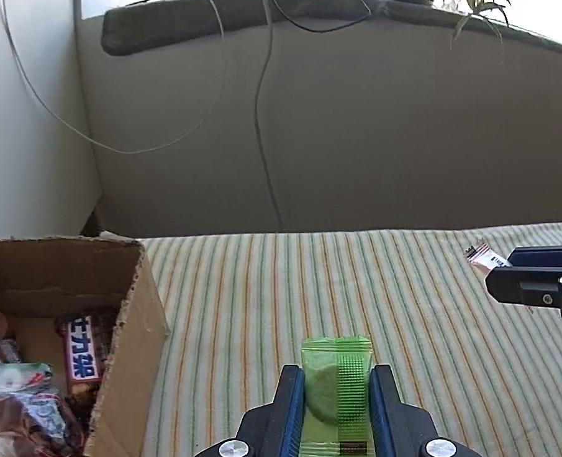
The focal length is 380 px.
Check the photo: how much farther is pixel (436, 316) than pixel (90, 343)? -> 47 millimetres.
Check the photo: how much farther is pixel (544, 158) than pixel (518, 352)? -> 436 millimetres.
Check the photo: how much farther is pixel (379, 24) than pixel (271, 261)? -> 231 millimetres.
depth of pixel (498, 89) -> 563 millimetres, roughly.
